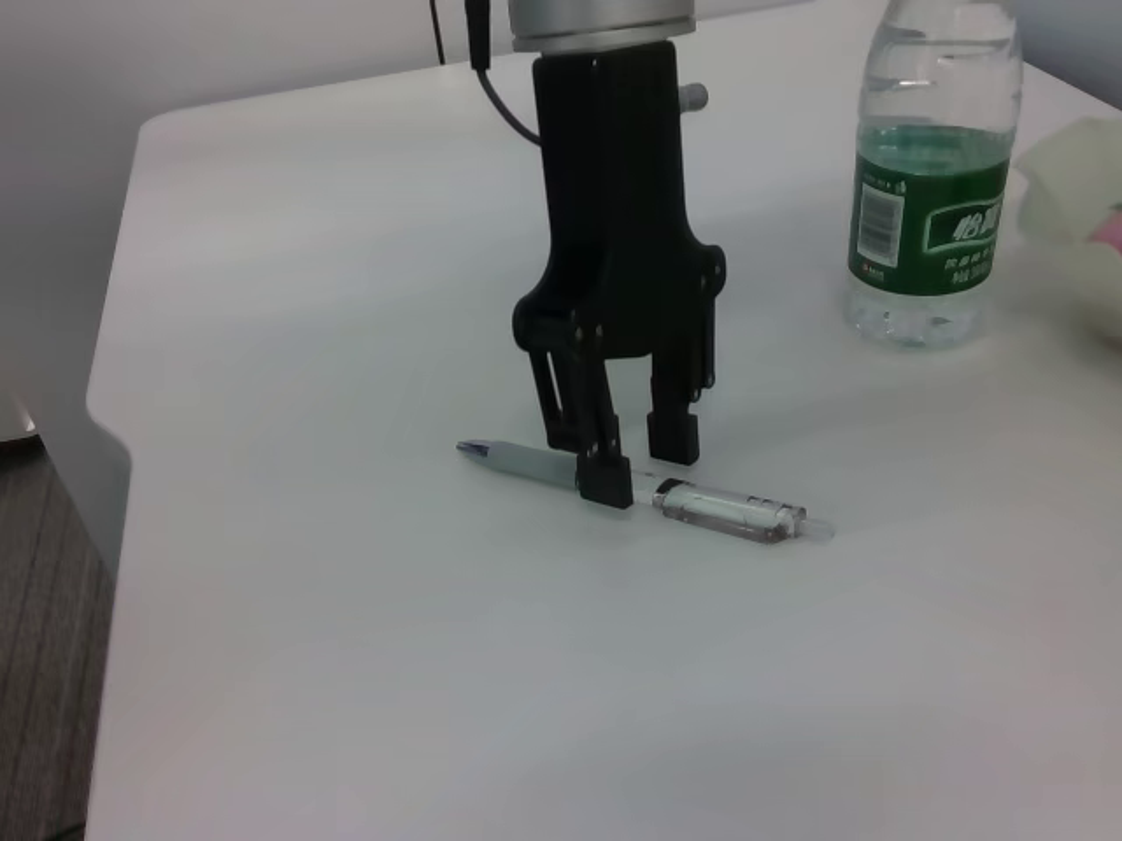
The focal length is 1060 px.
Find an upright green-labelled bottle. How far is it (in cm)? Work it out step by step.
Pixel: (930, 167)
Opposite edges: (856, 162), (1006, 181)
Size in the image = √((1006 - 856)² + (181 - 162)²) = 151 px
Physical size ≈ 5.6 cm
Distance = focal length · physical size / size in the image = 1060 · 5.6 / 151 = 39.3 cm
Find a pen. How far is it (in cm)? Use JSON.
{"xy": [702, 505], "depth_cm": 38.2}
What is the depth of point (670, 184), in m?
0.322
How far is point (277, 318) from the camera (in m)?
0.525
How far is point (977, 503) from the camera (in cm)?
37.7
